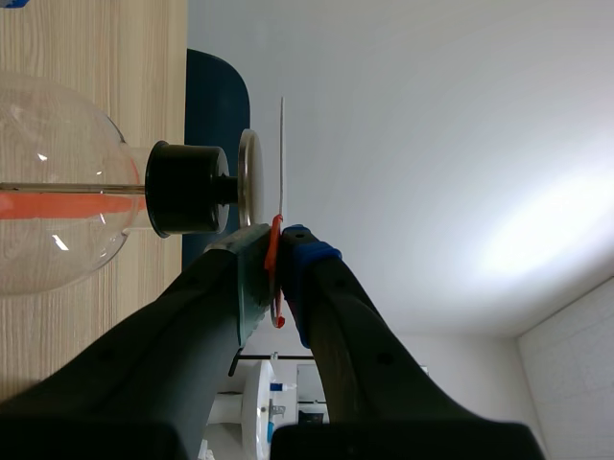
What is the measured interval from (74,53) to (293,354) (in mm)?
2437

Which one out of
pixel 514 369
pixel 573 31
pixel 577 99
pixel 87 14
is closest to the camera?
pixel 87 14

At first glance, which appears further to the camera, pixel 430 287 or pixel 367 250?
pixel 430 287

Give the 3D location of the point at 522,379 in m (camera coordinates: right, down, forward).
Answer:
(1.397, 1.012, 2.475)

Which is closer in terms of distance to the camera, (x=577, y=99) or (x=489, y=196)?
(x=577, y=99)

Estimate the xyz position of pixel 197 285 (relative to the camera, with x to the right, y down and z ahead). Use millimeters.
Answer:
(-28, 14, 90)

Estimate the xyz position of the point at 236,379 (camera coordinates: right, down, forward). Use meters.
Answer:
(-0.488, 0.975, 2.388)

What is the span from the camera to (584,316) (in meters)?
2.038

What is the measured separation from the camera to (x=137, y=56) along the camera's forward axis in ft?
1.312

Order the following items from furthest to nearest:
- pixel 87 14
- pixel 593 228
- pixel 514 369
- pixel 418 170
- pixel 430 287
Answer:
pixel 514 369, pixel 430 287, pixel 593 228, pixel 418 170, pixel 87 14

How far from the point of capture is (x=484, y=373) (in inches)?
98.25

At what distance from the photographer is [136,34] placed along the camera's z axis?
396mm

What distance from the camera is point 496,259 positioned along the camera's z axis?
70.19 inches

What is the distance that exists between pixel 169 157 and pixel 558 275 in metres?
2.191

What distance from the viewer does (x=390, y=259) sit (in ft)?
5.914

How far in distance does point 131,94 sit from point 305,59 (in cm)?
71.3

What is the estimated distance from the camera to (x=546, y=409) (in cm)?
228.9

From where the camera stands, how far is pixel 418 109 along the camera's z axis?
3.692 ft

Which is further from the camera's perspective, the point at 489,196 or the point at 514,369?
the point at 514,369

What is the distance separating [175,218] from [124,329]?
8.3 centimetres

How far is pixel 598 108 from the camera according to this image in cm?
110.1

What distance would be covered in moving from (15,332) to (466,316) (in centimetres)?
243.7

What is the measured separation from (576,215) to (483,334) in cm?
133.7
